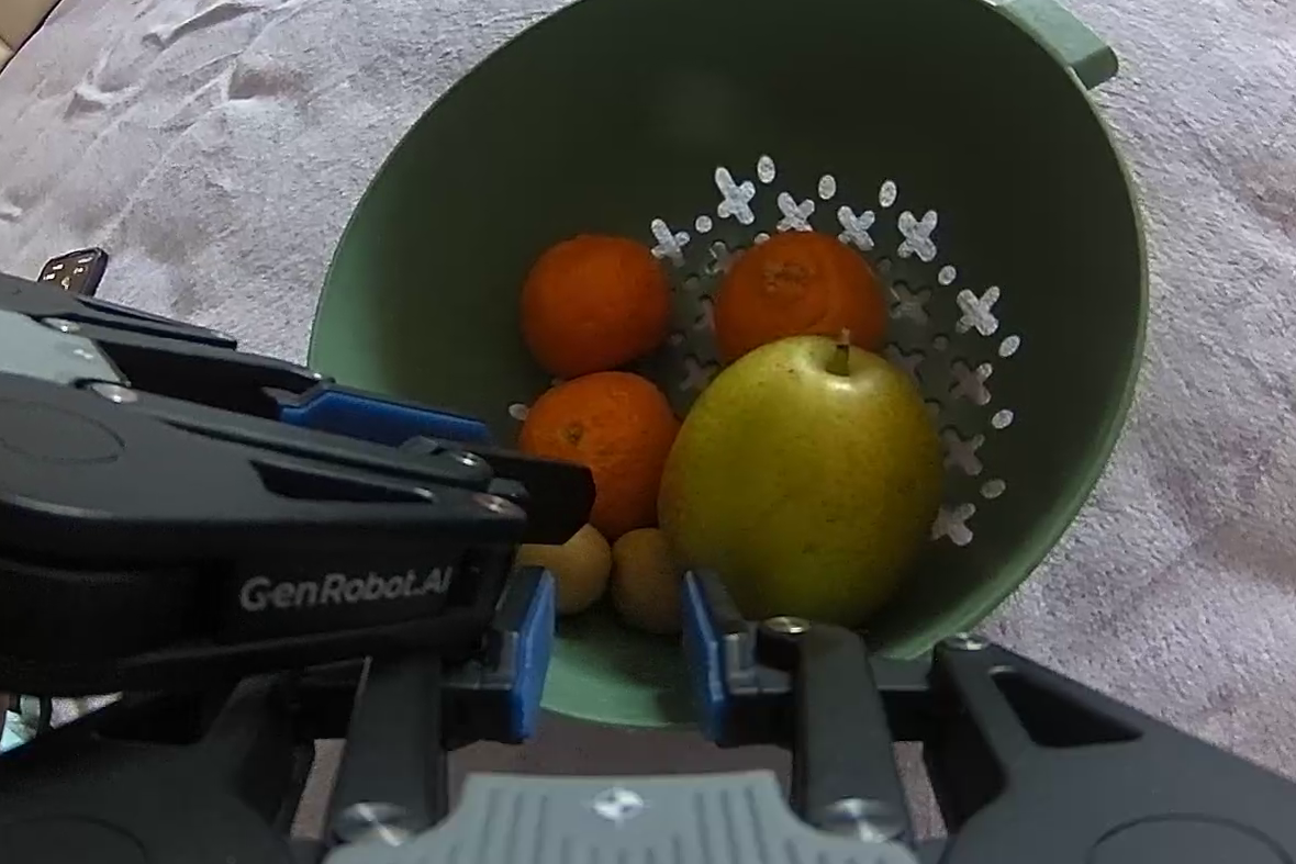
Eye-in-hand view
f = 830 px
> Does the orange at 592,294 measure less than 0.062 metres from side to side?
Yes.
